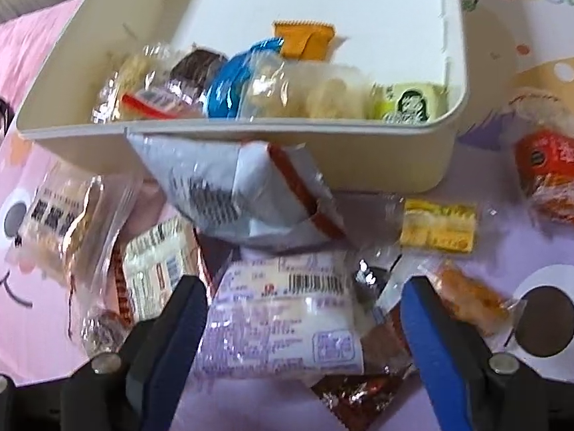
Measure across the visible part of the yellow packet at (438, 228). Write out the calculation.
True size ≈ 2.6 cm
Edges: (436, 249), (441, 203)
Size in the image = sqrt((441 - 436)^2 + (249 - 203)^2) = 46 px
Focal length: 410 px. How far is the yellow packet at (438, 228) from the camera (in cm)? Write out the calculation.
Depth = focal length * true size / size in the image = 410 * 2.6 / 46 = 23.2 cm
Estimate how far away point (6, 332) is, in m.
0.288
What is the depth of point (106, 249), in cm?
25.8
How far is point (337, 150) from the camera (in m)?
0.195
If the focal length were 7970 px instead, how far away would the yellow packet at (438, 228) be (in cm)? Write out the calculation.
Depth = focal length * true size / size in the image = 7970 * 2.6 / 46 = 450.5 cm
